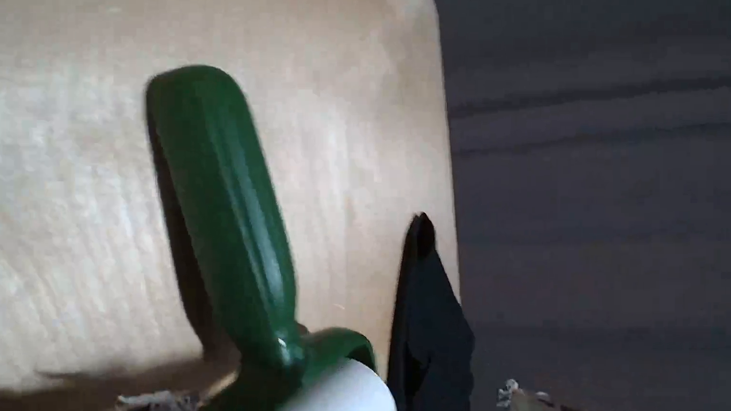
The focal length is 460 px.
Prompt: I'm curious, is the ribbed green handle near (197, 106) wider than 0.05 m?
(A) No (B) Yes
Response: (A) No

Prompt: To be centred horizontally in the shot, must the ribbed green handle move to the right or to the left?
(A) left (B) right
Response: (B) right

